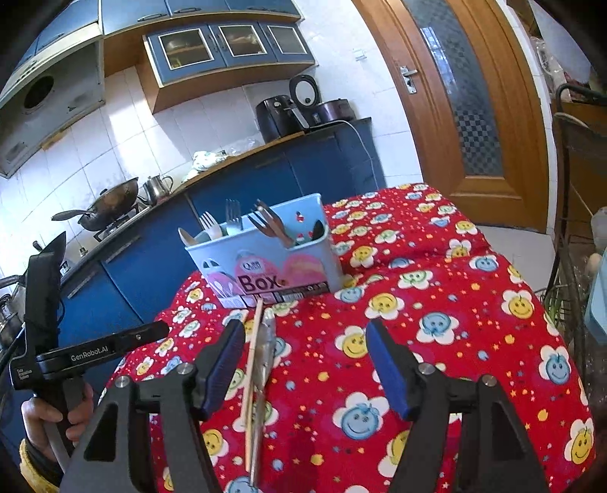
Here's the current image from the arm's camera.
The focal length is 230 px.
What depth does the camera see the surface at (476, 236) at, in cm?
Roughly 25.6 centimeters from the viewpoint.
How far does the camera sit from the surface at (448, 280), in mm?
I'd estimate 211 millimeters.
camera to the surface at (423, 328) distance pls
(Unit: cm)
Roughly 17.8 centimeters.
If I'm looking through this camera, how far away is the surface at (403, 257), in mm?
The depth is 295 millimeters.
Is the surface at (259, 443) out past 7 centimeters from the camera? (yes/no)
yes
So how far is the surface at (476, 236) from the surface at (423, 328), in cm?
About 18.0 centimeters apart.
